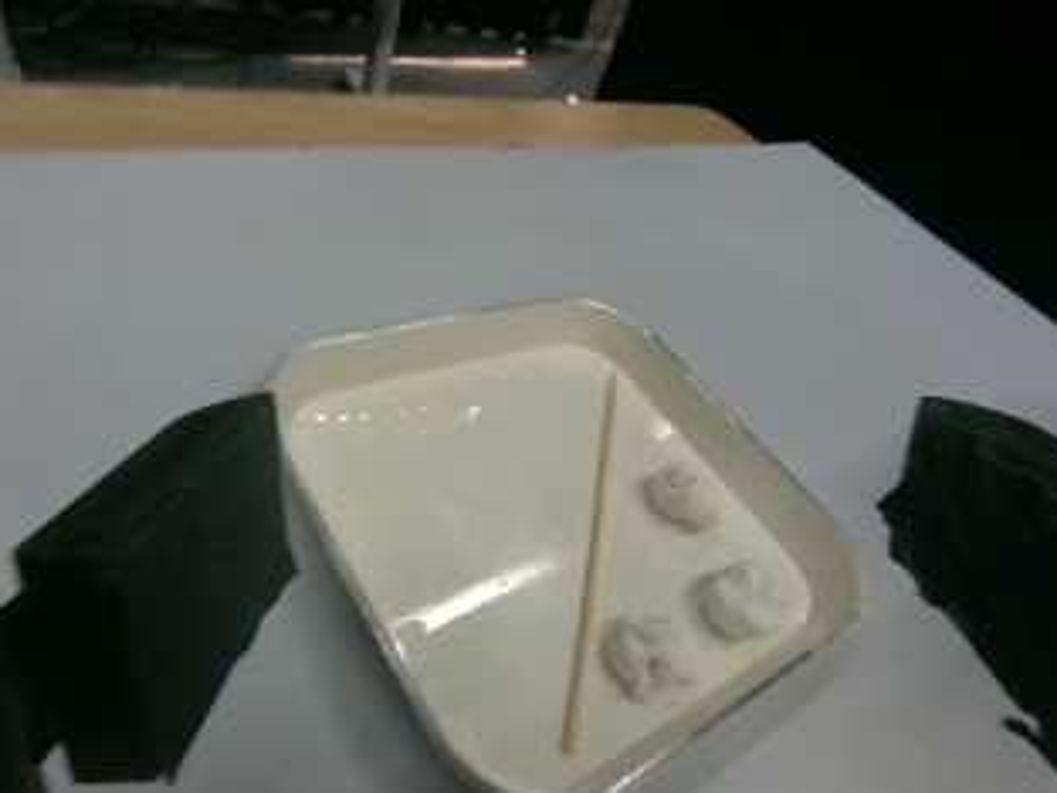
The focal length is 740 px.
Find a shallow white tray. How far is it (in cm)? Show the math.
Location: (438, 415)
Edge pixels: (416, 324), (703, 731)
Size in the image = sqrt((703 - 416)^2 + (731 - 324)^2) = 498 px
Real size: about 14.8 cm
Depth = focal length * real size / size in the image = 740 * 14.8 / 498 = 22.0 cm
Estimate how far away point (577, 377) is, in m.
0.27
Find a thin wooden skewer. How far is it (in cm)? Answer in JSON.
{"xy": [608, 411], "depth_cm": 26.5}
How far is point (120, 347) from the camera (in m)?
0.22
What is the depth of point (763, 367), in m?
0.32
